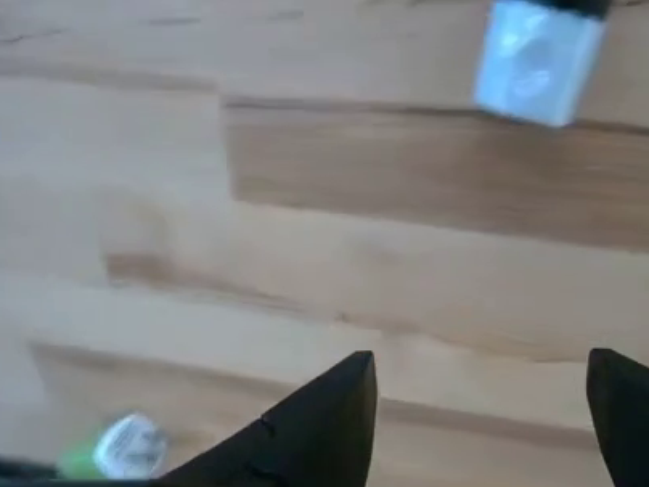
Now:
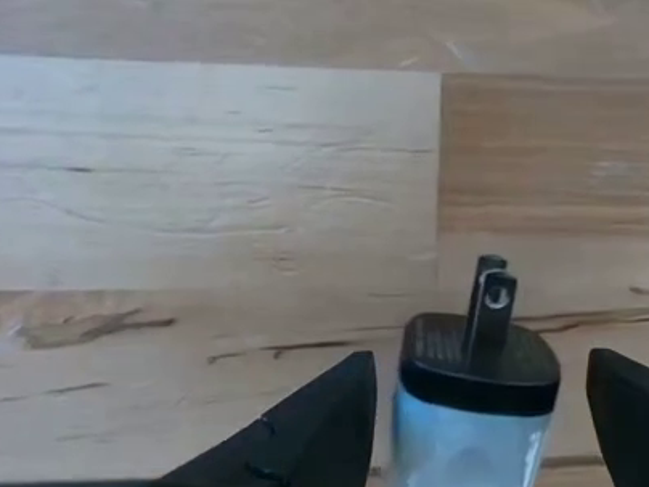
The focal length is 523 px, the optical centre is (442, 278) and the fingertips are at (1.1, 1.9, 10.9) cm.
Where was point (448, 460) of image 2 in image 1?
[520, 48]
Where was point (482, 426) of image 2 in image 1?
[549, 21]
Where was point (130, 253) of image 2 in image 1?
out of view
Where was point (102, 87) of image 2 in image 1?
out of view
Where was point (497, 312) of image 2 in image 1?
out of view
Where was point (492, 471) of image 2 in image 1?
[551, 62]
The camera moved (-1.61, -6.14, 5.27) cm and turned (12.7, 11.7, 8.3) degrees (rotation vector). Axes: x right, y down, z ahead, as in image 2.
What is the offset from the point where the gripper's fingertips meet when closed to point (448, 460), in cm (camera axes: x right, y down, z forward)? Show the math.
In image 1: (520, 48)
Lens distortion: small
With the camera's turn undone = (520, 48) rotated by (-12.7, -11.7, -8.3) degrees = (387, 176)
Disparity in y = 176 − 460 = -284 px
Pixels from centre = 176 − 278 = -102 px
Depth = (focal length × move down − pixels from centre × move ahead) ÷ disparity = (523 × (-6.14) − (-102) × 5.27) ÷ (-284) = (-3211.22 − (-537.54)) ÷ (-284) = -2673.68 ÷ (-284) = 9.4 cm
Right of the camera = (x − centre x) × depth ÷ focal length = (448 − 442) × 9.4 ÷ 523 = 0.1 cm
Down from the camera = (y − centre y) × depth ÷ focal length = (460 − 278) × 9.4 ÷ 523 = 3.3 cm
From the fingertips = (right, down, depth) − fingertips = (0.1, 3.3, 9.4) − (1.1, 1.9, 10.9) = (-1.0, 1.4, -1.5) cm
Is that point where the fingertips would close? yes
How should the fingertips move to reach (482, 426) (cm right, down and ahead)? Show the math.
In image 1: (549, 21)
Lens distortion: small
With the camera's turn undone = (549, 21) rotated by (-12.7, -11.7, -8.3) degrees = (410, 151)
Disparity in y = 151 − 426 = -275 px
Pixels from centre = 151 − 278 = -127 px
Depth = (focal length × move down − pixels from centre × move ahead) ÷ disparity = (523 × (-6.14) − (-127) × 5.27) ÷ (-275) = (-3211.22 − (-669.29)) ÷ (-275) = -2541.93 ÷ (-275) = 9.2 cm
Right of the camera = (x − centre x) × depth ÷ focal length = (482 − 442) × 9.2 ÷ 523 = 0.7 cm
Down from the camera = (y − centre y) × depth ÷ focal length = (426 − 278) × 9.2 ÷ 523 = 2.6 cm
From the fingertips = (right, down, depth) − fingertips = (0.7, 2.6, 9.2) − (1.1, 1.9, 10.9) = (-0.4, 0.7, -1.7) cm
Is that point where the fingertips would close? yes
